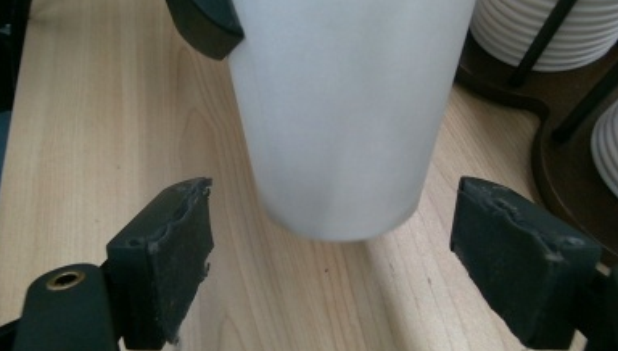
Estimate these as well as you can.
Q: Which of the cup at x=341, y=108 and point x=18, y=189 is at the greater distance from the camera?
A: point x=18, y=189
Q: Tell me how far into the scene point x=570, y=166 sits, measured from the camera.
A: about 16.4 centimetres
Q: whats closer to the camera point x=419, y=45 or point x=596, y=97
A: point x=419, y=45
